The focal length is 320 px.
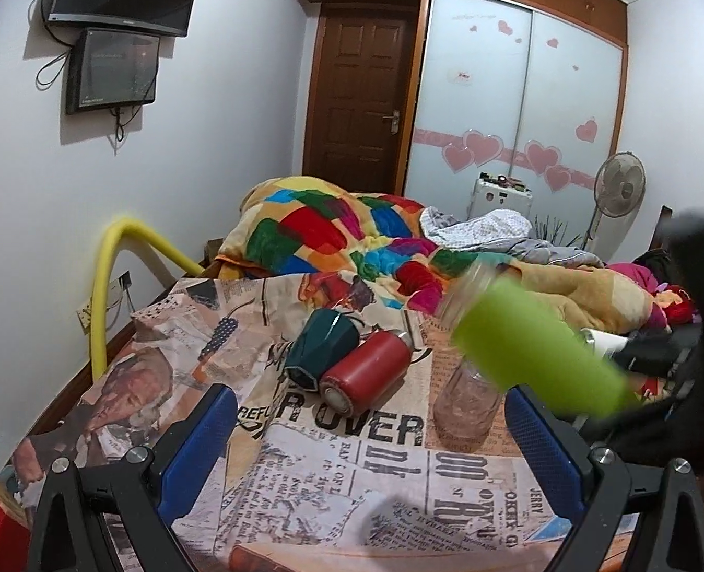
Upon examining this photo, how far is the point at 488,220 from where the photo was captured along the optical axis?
1.072 metres

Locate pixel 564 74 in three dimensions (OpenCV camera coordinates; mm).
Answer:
(1426, -1481, 1484)

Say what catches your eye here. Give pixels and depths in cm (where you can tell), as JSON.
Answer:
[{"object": "green cup", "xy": [537, 351], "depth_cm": 15.4}, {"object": "patchwork blanket", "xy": [350, 236], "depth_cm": 87.2}, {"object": "yellow pipe", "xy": [104, 294], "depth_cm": 91.4}, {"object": "clear glass", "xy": [466, 404]}, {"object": "dark teal cup", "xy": [318, 351], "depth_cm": 35.5}, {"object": "newspaper-print cloth", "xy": [350, 492], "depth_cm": 26.0}]

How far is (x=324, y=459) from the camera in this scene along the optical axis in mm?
292

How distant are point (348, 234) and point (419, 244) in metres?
0.214

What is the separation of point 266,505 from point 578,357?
0.284 meters

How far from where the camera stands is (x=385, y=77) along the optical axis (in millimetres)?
2309

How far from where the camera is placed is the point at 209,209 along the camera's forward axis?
167.8 cm

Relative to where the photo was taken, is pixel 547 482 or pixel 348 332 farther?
pixel 348 332

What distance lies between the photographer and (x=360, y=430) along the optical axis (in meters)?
0.327

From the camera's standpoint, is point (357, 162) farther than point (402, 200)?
Yes

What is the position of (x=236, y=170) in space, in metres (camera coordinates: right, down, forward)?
(-0.745, -0.745, 1.879)

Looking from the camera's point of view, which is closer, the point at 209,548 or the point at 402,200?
the point at 209,548

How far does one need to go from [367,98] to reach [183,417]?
2.742 meters

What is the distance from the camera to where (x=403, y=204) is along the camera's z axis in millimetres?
1158

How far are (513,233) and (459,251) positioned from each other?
21.5 cm

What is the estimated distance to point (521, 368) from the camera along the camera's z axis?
0.521ft

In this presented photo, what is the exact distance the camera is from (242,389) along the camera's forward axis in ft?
1.627
